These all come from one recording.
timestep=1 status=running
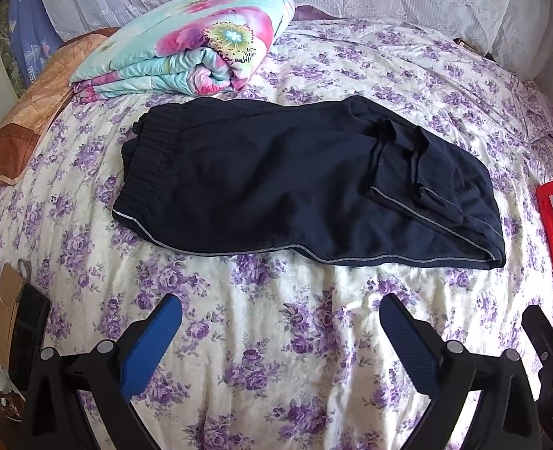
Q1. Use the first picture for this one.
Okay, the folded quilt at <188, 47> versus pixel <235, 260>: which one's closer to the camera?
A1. pixel <235, 260>

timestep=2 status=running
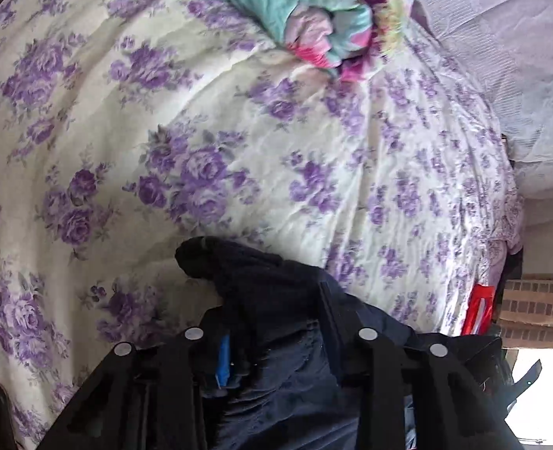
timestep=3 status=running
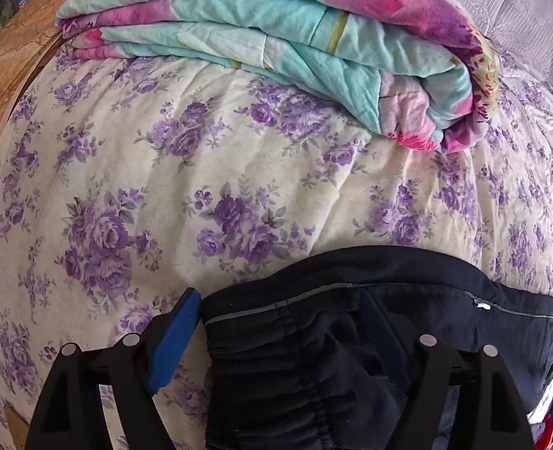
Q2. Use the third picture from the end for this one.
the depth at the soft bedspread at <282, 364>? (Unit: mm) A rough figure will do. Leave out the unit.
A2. 188

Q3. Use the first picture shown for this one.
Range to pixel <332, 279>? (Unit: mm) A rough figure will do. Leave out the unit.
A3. 225

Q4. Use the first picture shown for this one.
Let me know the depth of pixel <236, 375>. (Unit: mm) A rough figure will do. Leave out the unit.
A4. 181

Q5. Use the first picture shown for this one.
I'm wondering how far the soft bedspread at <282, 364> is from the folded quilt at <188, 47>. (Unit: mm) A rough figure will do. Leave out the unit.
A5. 437

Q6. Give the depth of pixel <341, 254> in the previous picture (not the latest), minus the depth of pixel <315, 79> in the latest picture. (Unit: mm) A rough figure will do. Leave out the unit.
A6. 73

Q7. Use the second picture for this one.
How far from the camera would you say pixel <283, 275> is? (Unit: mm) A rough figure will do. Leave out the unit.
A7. 128

